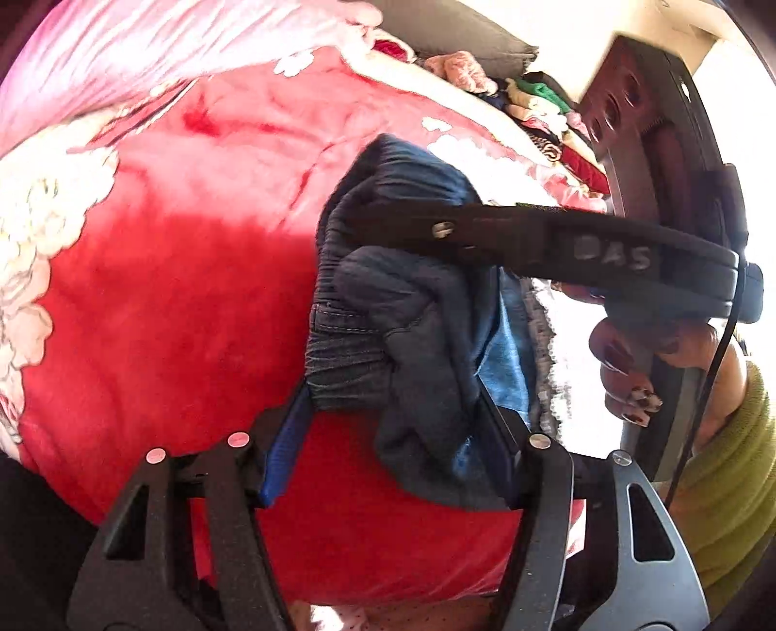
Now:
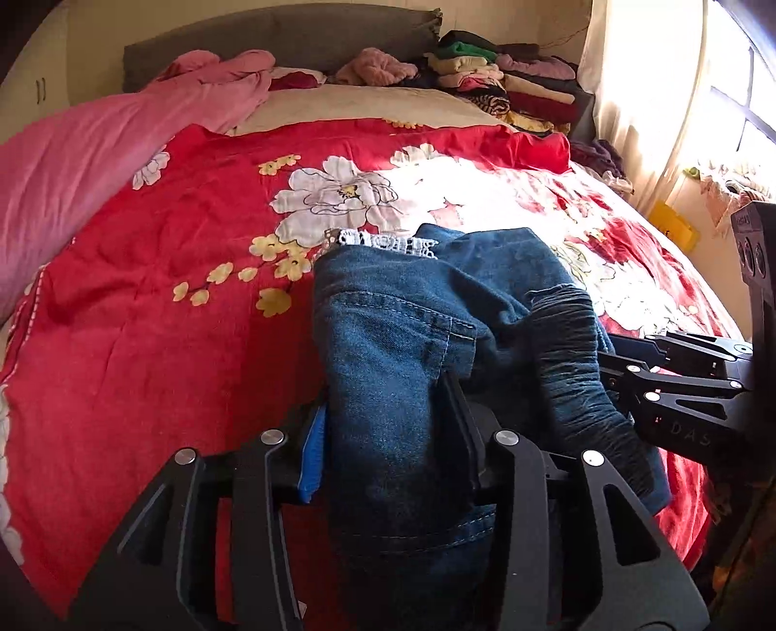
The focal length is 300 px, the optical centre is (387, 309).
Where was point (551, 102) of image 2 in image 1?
[595, 169]
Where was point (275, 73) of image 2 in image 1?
[376, 33]
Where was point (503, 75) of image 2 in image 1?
[566, 129]
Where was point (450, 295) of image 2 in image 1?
hidden
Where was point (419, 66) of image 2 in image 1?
[499, 87]
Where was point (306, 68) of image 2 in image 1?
[403, 41]
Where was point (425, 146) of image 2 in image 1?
[516, 164]
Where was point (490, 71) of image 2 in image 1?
[557, 120]
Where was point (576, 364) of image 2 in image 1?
moved
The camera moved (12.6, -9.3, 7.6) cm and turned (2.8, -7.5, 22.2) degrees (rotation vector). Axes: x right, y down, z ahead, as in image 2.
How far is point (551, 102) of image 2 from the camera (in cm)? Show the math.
Same point in image 1: (595, 169)
Lens distortion: too large to triangulate
Estimated depth ≈ 127.6 cm
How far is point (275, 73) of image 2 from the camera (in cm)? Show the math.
Same point in image 1: (376, 33)
Lens distortion: too large to triangulate
Estimated depth ≈ 116.1 cm
